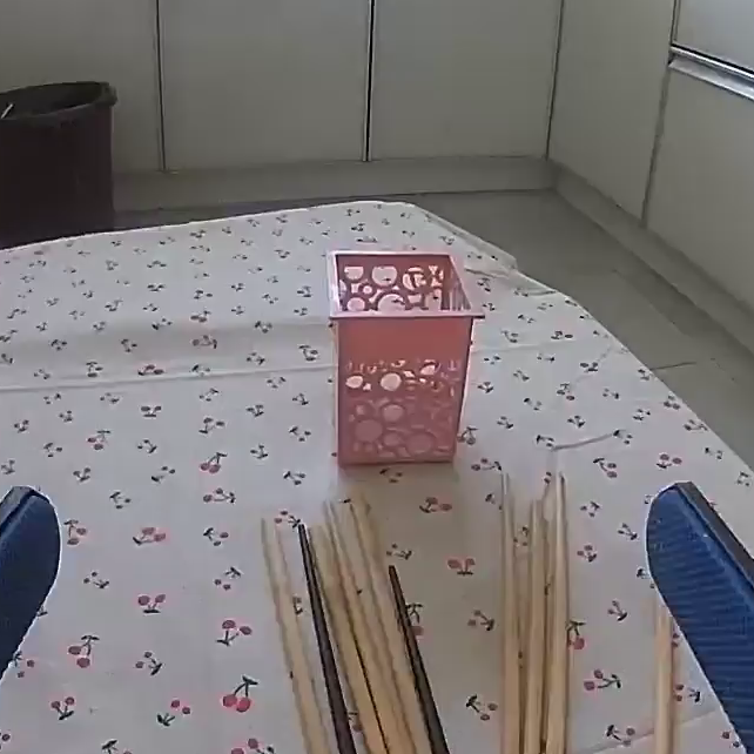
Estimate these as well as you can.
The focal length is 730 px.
The width across the pink basket @ column 406, row 404 works out to 6.8 cm.
Looking at the dark bin and the black chopstick @ column 315, row 594, the camera sits closer to the black chopstick.
Physically, the pink basket @ column 406, row 404 is about 12.0 cm in length.
The segment joining the black chopstick @ column 315, row 594 and the pink basket @ column 406, row 404 has a length of 11.5 cm.
